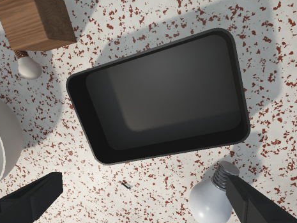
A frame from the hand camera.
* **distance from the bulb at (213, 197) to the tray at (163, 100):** 13.1 cm
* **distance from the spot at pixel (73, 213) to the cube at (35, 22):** 31.1 cm
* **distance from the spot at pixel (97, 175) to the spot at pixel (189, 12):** 26.9 cm
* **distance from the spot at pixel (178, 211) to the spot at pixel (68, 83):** 24.4 cm
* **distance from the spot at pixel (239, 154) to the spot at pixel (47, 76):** 28.8 cm
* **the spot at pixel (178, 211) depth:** 28.7 cm
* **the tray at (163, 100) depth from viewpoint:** 24.0 cm
